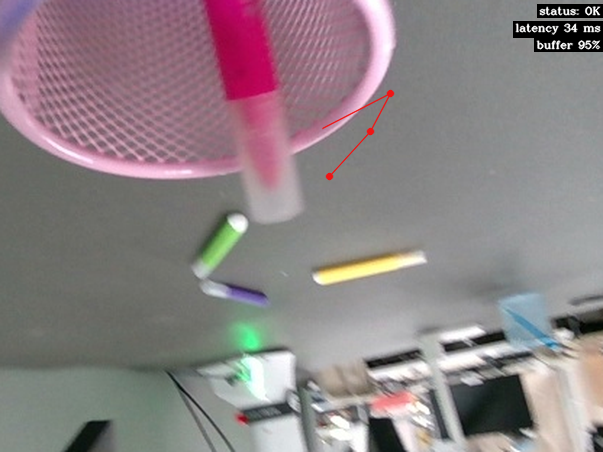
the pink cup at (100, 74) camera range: 154 mm
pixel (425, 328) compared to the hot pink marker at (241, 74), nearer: The hot pink marker at (241, 74)
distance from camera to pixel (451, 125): 379 mm
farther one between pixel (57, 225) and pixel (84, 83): Pixel (57, 225)
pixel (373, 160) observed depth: 406 mm
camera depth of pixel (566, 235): 707 mm
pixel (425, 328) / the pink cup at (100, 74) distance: 1213 mm
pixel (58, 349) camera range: 808 mm
